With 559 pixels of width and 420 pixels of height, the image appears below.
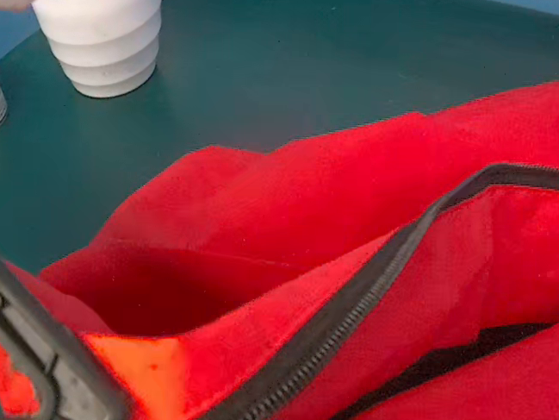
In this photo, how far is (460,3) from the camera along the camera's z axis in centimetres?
65.6

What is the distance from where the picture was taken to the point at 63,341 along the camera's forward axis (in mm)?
96

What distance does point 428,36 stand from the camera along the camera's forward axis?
62.3 cm

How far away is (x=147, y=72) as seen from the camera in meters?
0.582

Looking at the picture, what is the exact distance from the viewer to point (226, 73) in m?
0.594

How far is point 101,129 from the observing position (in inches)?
21.36

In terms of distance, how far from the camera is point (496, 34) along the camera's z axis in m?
0.619

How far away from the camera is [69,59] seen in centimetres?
52.8

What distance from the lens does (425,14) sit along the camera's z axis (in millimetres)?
647
